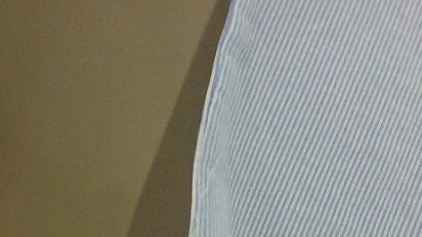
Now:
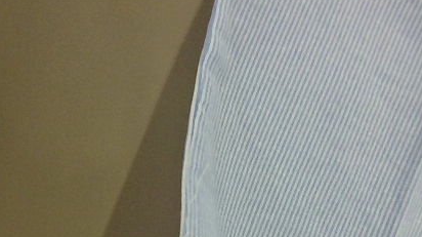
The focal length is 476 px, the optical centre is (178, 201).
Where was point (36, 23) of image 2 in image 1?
[49, 1]
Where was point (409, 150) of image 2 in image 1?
out of view
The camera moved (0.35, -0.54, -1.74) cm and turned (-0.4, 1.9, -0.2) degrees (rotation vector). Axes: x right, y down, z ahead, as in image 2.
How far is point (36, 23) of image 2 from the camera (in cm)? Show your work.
Match in image 1: (49, 1)
Lens distortion: small
Corrected for the turn = (49, 1) rotated by (0.4, -1.9, 0.2) degrees = (32, -5)
Shift in y = -5 - 23 = -28 px
Pixels from centre = -5 - 201 = -206 px
Depth = (focal length * move down - pixels from centre * move ahead) / shift = (476 * (-0.54) - (-206) * (-1.74)) / (-28) = (-257.04 - 358.44) / (-28) = -615.48 / (-28) = 22.0 cm
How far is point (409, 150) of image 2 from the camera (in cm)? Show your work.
Match in image 1: out of view, so can't triangulate
Depth by eye ~ 24.6 cm
